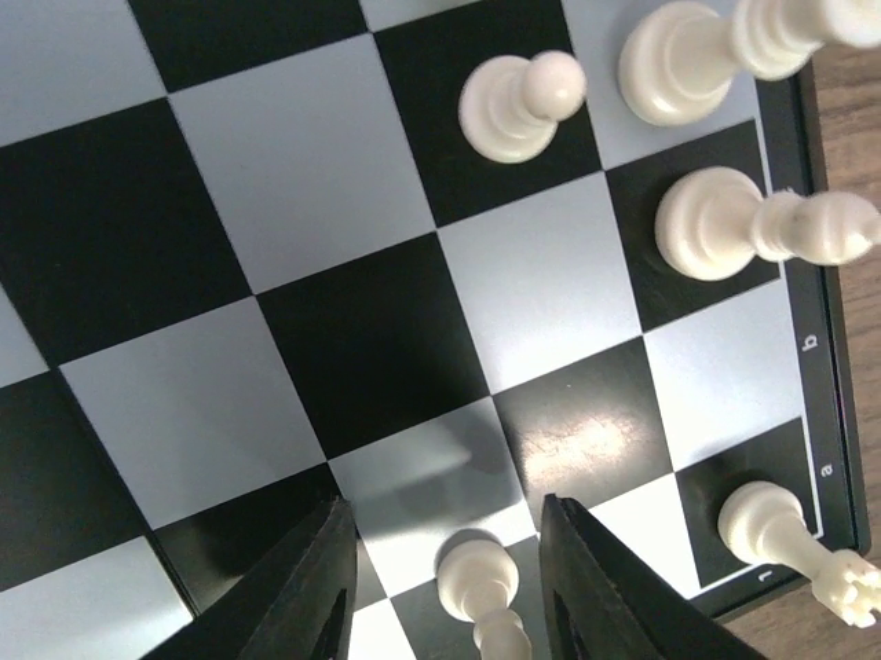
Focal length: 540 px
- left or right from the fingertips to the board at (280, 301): left
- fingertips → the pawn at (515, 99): 7.1 cm
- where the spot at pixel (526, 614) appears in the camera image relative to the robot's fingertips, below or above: below
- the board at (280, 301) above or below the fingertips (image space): above
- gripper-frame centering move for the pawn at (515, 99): right: 0.9 cm; up: 7.0 cm
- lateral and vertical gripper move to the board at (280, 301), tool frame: left: 2.8 cm; up: 3.9 cm
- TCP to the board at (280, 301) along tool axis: 1.0 cm
